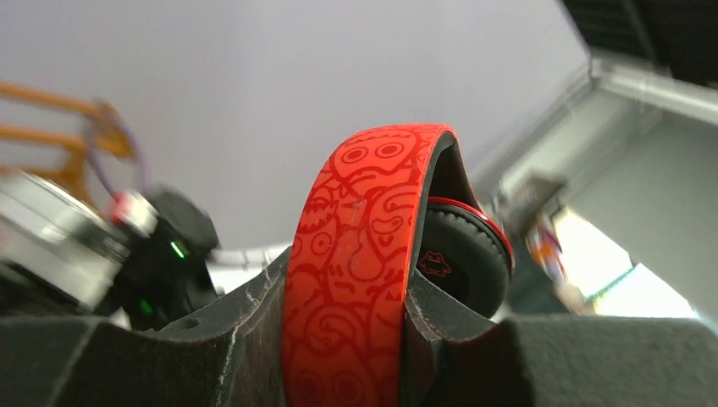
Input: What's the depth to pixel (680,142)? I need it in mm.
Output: 2599 mm
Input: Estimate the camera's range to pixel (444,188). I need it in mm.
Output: 204 mm
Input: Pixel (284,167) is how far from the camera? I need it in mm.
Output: 777 mm
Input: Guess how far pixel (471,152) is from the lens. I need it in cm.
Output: 84.6 cm
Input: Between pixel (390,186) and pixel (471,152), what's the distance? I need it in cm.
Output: 78.7 cm
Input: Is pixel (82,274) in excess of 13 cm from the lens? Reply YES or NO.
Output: YES
